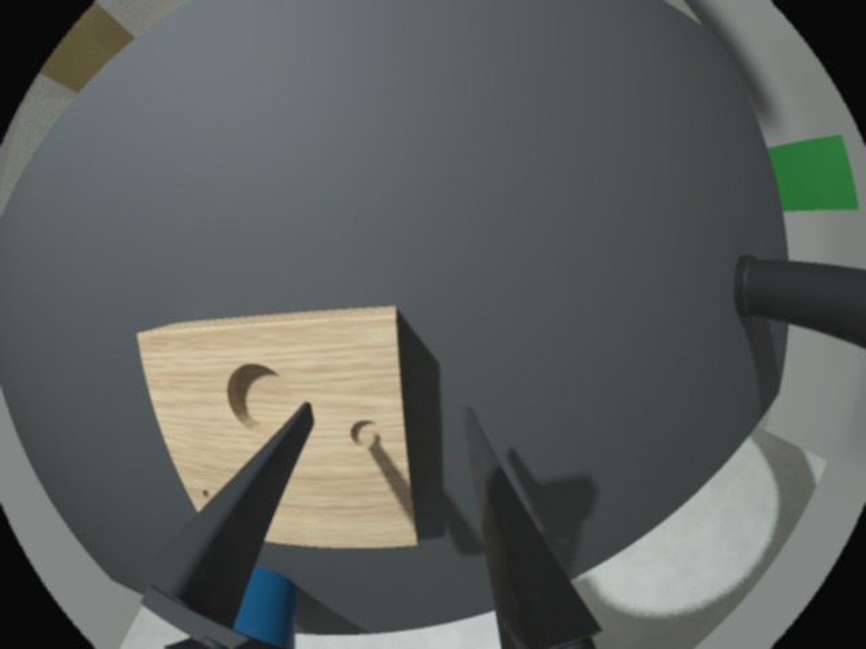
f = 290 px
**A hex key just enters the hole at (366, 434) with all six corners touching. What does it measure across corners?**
Around 1.7 centimeters

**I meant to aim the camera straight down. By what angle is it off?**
Around 12°

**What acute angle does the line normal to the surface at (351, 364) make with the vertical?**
Around 0°

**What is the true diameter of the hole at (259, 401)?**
Around 4.3 centimeters

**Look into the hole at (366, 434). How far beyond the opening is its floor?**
Around 0.6 centimeters

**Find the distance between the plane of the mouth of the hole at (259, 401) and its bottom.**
Around 1.1 centimeters

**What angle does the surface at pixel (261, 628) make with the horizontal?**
Around 83°

